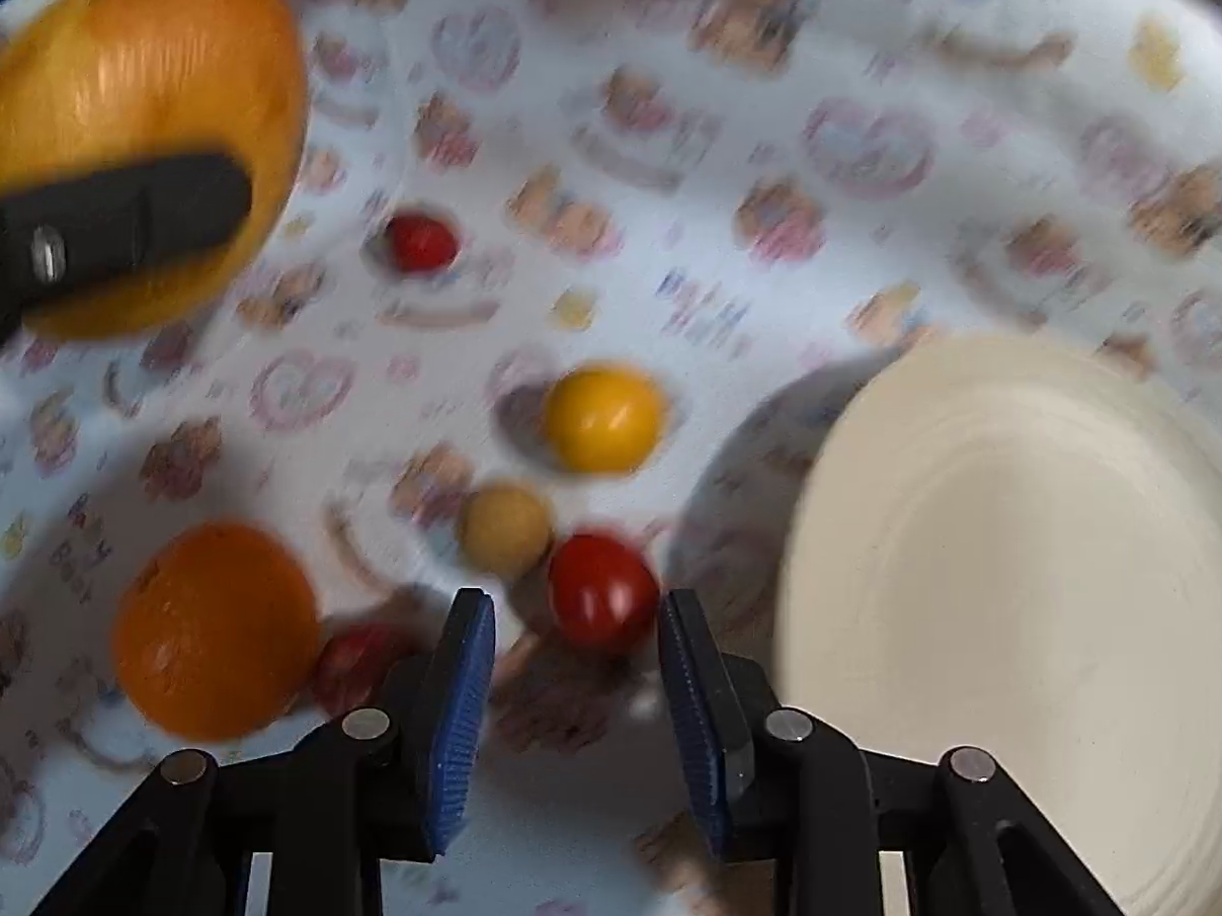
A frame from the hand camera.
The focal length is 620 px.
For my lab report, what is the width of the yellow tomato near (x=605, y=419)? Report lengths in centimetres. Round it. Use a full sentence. The estimated width of the yellow tomato near (x=605, y=419) is 3 cm.
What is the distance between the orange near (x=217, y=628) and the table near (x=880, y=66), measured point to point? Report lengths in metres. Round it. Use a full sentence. The segment joining the orange near (x=217, y=628) and the table near (x=880, y=66) has a length of 0.19 m.
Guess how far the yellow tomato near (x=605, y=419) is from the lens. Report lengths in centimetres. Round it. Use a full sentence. The distance between the lens and the yellow tomato near (x=605, y=419) is 14 cm.
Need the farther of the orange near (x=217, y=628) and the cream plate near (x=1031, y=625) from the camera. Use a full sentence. As for the orange near (x=217, y=628) and the cream plate near (x=1031, y=625), the farther away is the cream plate.
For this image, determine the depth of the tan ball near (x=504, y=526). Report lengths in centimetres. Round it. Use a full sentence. In this image, the depth of the tan ball near (x=504, y=526) is roughly 14 cm.
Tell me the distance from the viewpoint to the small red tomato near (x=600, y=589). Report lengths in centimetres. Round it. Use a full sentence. From the viewpoint of this photo, the small red tomato near (x=600, y=589) is 12 cm away.
